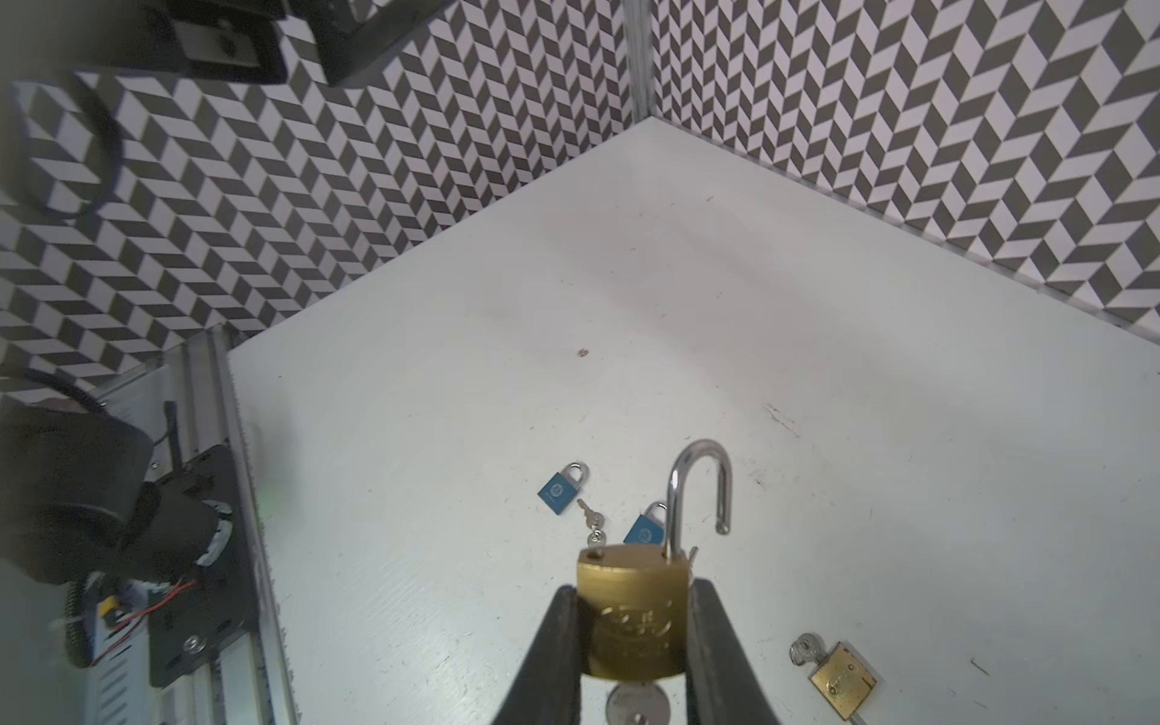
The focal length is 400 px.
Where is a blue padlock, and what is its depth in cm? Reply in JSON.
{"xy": [562, 487], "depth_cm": 33.2}
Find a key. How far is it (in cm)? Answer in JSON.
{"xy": [594, 519], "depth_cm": 32.2}
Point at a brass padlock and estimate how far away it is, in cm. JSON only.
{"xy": [630, 577], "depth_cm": 8.3}
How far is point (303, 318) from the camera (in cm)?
50.5
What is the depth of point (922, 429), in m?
0.335
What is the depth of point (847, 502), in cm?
31.0
